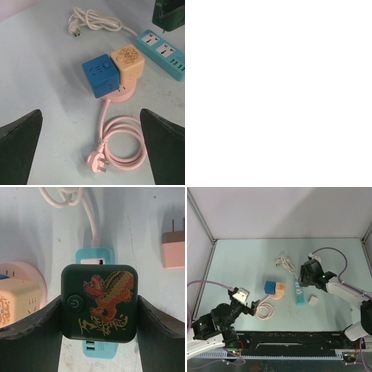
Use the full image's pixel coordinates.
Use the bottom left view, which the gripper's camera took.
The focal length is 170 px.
The camera sees the dark green cube at pixel <98, 302> at a depth of 0.116 meters.
The teal power strip at pixel <99, 351> sits 0.237 meters from the camera.
The distance between the lens and the spot at pixel <96, 357> is 0.240 meters.
The depth of the spot at pixel <59, 248> exceeds that of the spot at pixel <24, 358> by 0.194 meters.
